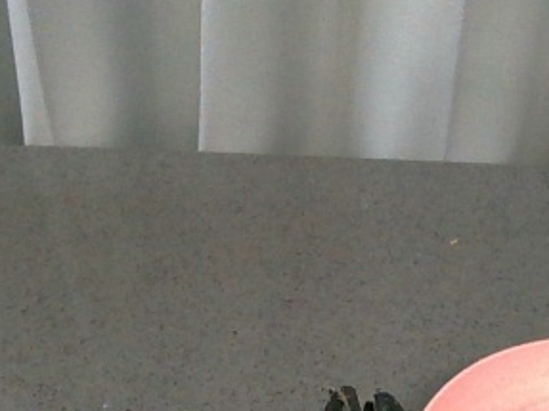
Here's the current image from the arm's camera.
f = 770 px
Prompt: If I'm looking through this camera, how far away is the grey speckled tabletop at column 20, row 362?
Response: 43.8 cm

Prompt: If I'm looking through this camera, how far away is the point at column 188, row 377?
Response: 42.4 cm

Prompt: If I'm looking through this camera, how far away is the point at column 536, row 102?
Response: 62.2 cm

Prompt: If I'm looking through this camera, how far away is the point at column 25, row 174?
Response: 64.3 cm

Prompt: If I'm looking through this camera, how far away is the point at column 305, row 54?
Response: 61.4 cm

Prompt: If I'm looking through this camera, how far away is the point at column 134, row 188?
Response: 62.0 cm

